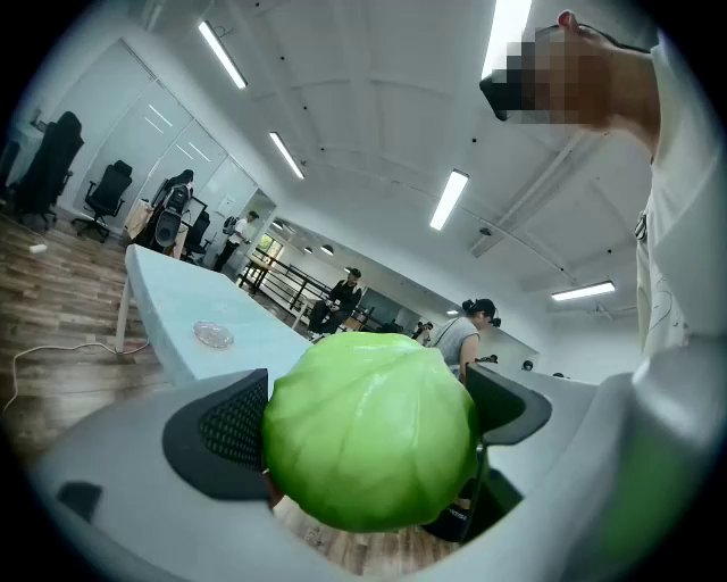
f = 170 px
Does the surface at (269, 223) sit beyond the 700cm mark from the camera?
nope
How far away from the viewer does the surface at (437, 284) sit?
about 358cm
How much is the distance from the surface at (437, 284) to the surface at (424, 268)?
about 46cm
Report the depth value at the surface at (241, 168).
about 287cm
What's the distance from my viewpoint to the surface at (424, 268)?
about 368cm
